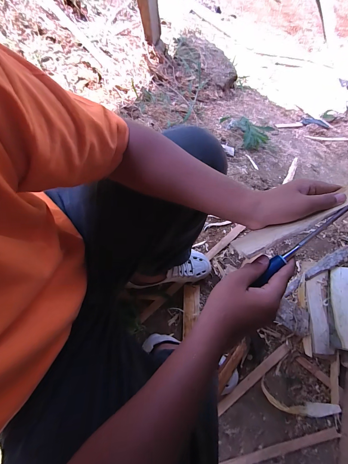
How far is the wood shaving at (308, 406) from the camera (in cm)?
65.7
